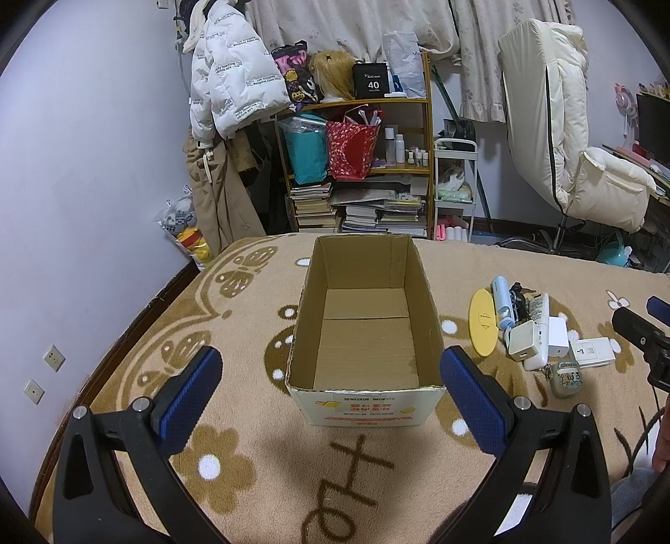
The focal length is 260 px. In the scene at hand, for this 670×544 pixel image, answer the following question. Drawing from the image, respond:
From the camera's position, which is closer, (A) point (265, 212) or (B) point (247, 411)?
(B) point (247, 411)

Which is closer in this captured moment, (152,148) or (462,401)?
(462,401)

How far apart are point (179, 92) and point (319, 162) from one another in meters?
0.94

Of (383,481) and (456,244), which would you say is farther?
(456,244)

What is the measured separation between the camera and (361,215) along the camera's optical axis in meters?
1.22

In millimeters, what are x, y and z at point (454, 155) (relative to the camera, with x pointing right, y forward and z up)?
(511, 907, 491)

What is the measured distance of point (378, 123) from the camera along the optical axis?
2.924ft

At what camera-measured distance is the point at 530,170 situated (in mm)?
689

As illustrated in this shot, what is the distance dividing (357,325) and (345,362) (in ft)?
0.22

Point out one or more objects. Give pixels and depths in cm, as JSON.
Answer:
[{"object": "crowded shelf", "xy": [356, 168], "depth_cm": 100.1}, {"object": "small cart", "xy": [454, 193], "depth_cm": 102.2}, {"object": "empty cardboard box", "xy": [364, 335], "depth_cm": 36.9}, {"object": "hanging white jacket", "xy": [226, 84], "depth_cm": 64.6}]

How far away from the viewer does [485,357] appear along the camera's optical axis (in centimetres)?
31.0

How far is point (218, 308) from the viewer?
1.535 ft

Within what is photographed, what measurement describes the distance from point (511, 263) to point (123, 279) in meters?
1.42

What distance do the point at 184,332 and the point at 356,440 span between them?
1.181 ft

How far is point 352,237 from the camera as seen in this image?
38.3 cm

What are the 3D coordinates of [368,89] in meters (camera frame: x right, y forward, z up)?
(0.151, 0.857, 0.757)

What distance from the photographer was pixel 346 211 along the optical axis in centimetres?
127.7

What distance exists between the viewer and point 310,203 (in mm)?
1200
